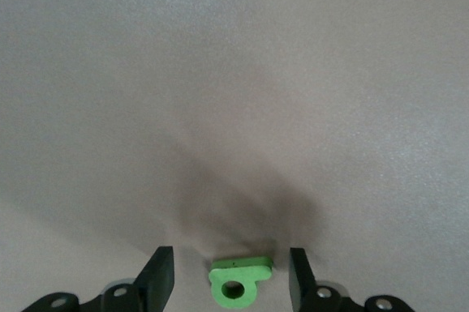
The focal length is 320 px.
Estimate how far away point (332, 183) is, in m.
0.150
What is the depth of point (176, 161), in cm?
15.3
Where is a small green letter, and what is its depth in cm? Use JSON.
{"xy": [237, 278], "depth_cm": 15.4}
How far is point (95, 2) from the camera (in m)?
0.141
